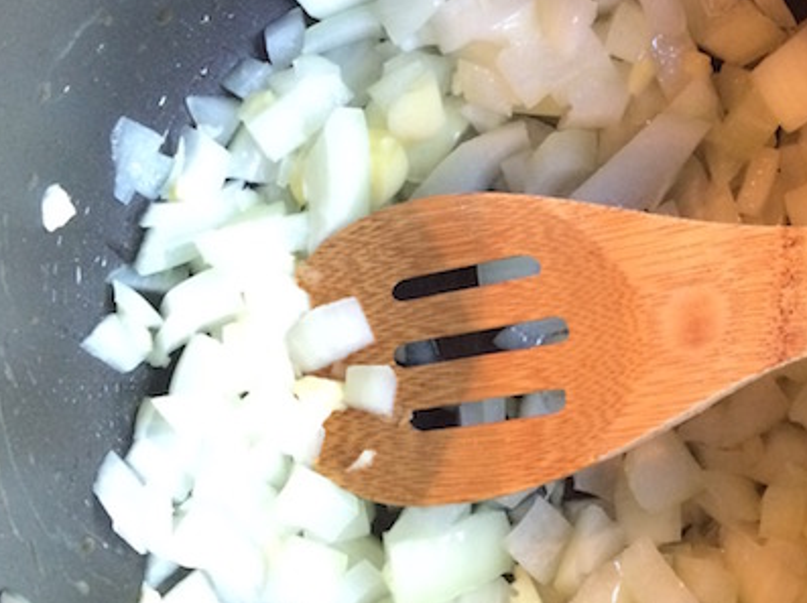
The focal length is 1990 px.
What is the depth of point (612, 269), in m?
0.347
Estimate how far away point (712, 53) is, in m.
0.396
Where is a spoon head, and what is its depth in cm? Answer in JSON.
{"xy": [478, 344], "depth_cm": 39.5}
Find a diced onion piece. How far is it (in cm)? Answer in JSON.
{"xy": [645, 163], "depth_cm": 38.3}
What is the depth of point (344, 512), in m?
0.376
